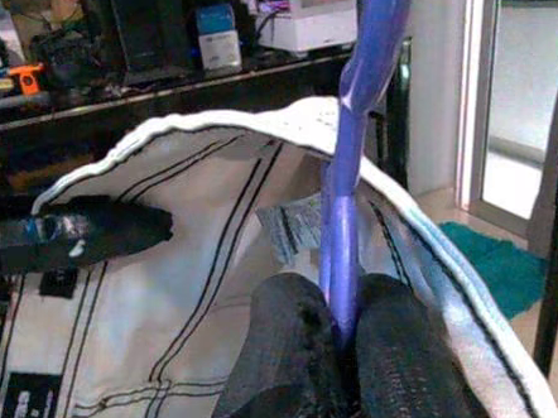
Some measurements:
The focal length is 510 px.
point (x=397, y=323) depth estimate: 3 inches
distance between point (x=17, y=76) and point (x=285, y=248): 49 inches
point (x=391, y=244) camera distance: 4 inches
front-most of point (x=285, y=248), point (x=499, y=332): point (x=499, y=332)
